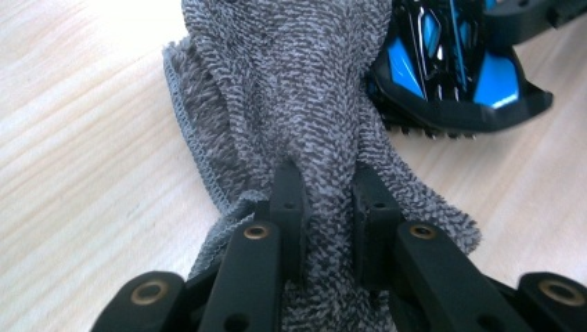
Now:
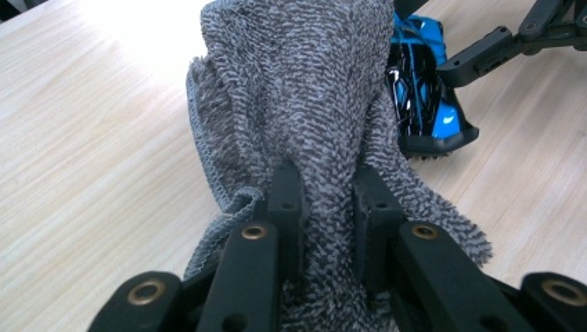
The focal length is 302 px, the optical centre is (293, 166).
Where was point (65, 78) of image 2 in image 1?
out of view
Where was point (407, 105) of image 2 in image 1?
[439, 53]
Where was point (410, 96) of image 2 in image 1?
[445, 37]
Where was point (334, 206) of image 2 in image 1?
moved
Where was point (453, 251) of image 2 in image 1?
on the gripper
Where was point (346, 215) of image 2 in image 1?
moved
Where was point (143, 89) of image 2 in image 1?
[37, 15]
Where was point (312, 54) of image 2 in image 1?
moved
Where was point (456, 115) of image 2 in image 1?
[513, 73]
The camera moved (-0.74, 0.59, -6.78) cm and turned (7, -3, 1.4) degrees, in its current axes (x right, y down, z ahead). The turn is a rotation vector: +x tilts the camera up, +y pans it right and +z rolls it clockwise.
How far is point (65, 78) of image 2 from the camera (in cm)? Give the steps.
In image 1: out of view, so can't triangulate
Depth ~ 24.9 cm
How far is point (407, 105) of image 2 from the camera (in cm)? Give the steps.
In image 1: (439, 53)
Lens distortion: small
With the camera's turn undone = (439, 53) rotated by (-7, 3, -1.4) degrees = (451, 87)
Shift in x = 451 - 407 = 44 px
Pixels from centre = 451 - 293 = 158 px
Depth = (focal length * move right - pixels from centre * move ahead) / shift = (302 * (-0.74) - 158 * (-6.78)) / 44 = (-223.48 - (-1071.24)) / 44 = 847.76 / 44 = 19.3 cm
